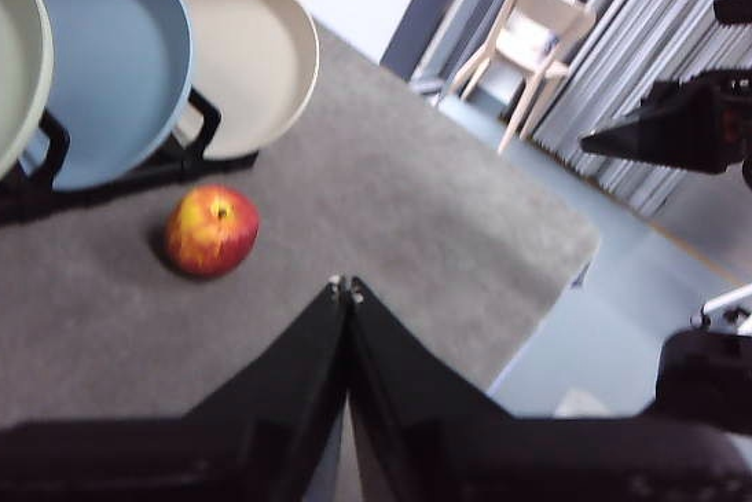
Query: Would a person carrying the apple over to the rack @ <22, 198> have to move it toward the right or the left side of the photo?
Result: left
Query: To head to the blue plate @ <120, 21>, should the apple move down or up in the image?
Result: up
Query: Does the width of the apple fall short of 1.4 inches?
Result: nope
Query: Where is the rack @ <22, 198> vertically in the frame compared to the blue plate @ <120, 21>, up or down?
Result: down
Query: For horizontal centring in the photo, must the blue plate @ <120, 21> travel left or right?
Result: right
